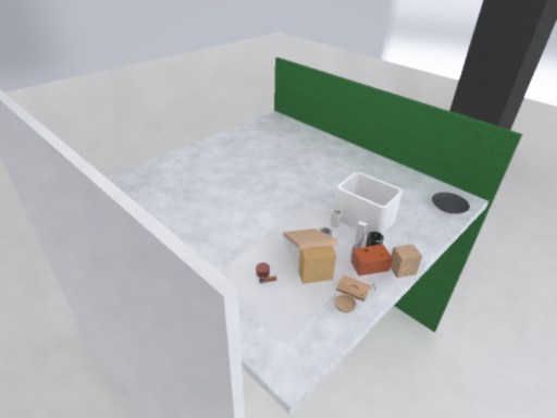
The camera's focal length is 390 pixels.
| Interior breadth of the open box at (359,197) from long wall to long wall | 5 inches |
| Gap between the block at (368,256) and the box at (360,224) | 3 inches |
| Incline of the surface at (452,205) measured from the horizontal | 0° |
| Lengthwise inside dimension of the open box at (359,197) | 6 inches |
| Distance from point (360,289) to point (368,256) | 4 inches |
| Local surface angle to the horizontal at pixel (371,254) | 2° |
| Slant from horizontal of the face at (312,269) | 90° |
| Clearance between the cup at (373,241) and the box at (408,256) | 2 inches |
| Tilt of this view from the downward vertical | 53° |
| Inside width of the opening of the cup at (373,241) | 2 inches |
